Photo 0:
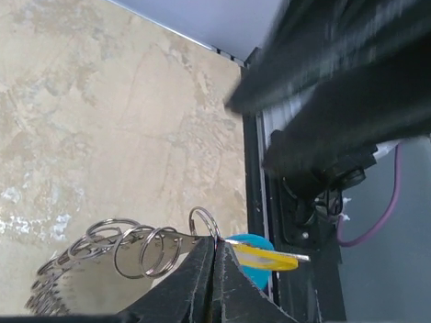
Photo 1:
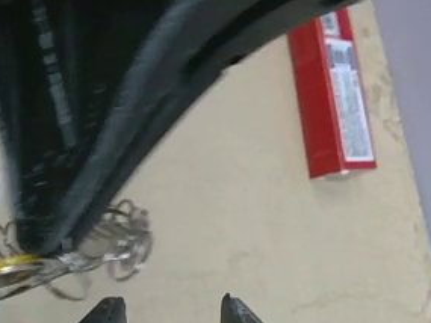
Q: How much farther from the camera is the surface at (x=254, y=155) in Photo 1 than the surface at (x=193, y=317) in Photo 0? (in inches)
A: 19.1 inches
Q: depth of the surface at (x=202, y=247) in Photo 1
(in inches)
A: 19.7 inches
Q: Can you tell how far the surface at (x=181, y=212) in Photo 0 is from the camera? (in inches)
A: 17.2 inches
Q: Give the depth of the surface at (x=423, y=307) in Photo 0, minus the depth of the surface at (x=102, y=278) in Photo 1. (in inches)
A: 4.8 inches
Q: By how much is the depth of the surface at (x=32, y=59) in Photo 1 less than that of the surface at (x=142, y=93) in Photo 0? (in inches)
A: 13.1 inches
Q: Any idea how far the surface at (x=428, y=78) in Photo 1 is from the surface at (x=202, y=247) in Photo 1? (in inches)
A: 13.0 inches
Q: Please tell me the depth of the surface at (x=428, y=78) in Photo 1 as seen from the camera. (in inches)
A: 26.2 inches
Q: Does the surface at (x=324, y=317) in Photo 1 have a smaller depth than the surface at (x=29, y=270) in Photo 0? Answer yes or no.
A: no
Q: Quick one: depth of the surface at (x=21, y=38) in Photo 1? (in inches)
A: 6.8 inches
